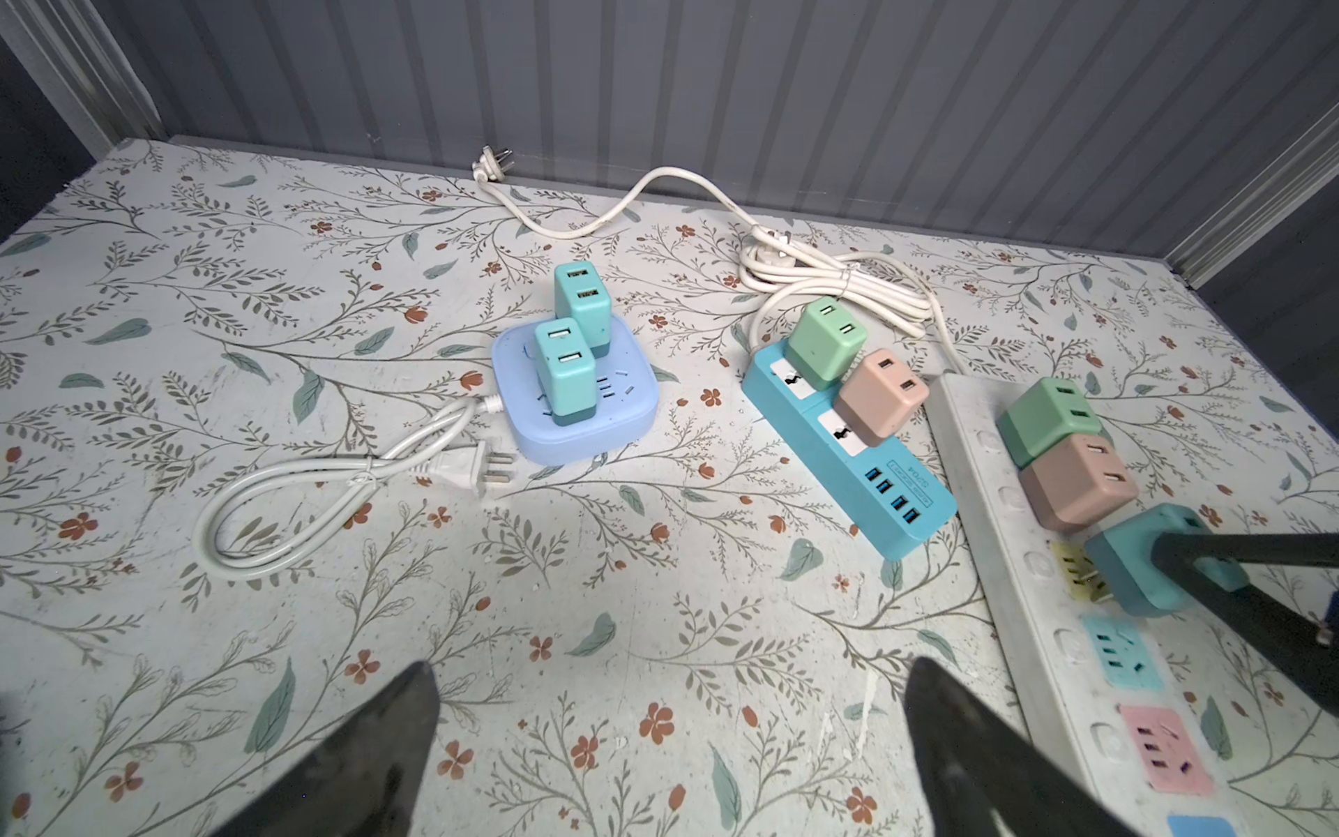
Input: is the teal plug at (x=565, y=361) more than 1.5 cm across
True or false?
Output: True
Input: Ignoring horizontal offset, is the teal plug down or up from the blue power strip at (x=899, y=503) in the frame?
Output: Up
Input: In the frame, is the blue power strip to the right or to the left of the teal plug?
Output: Right
